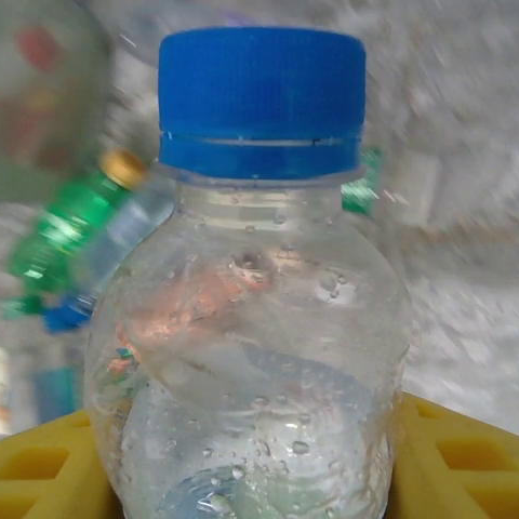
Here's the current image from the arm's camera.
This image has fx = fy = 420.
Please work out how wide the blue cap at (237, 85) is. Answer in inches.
0.9 in, roughly.
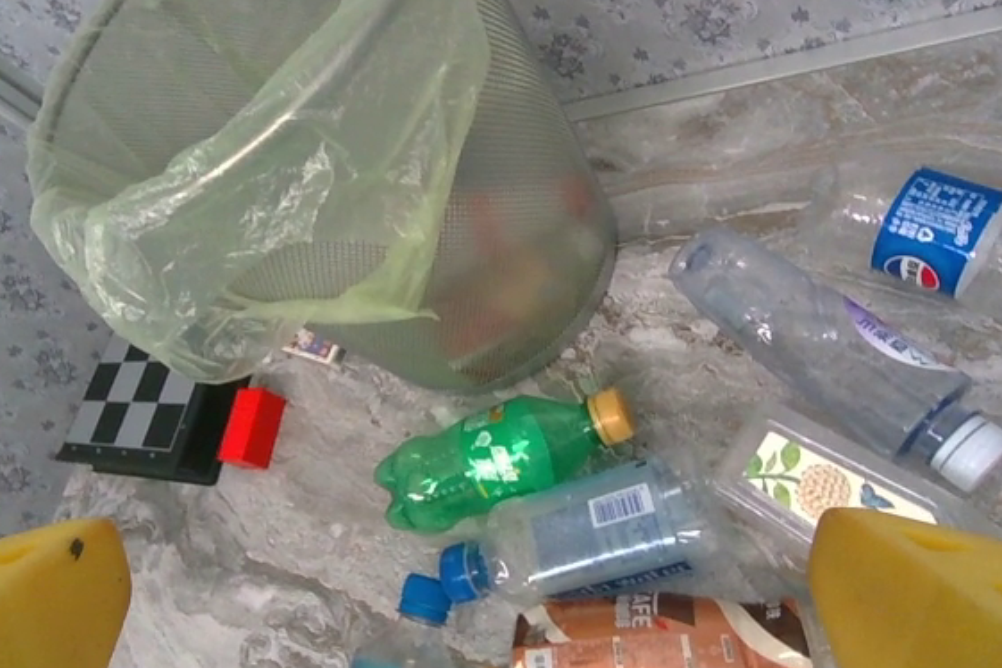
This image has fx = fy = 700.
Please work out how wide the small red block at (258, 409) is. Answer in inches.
1.5 in, roughly.
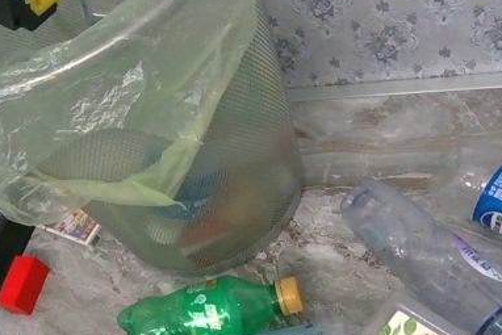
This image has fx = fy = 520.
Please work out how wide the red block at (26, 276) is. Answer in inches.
1.6 in, roughly.
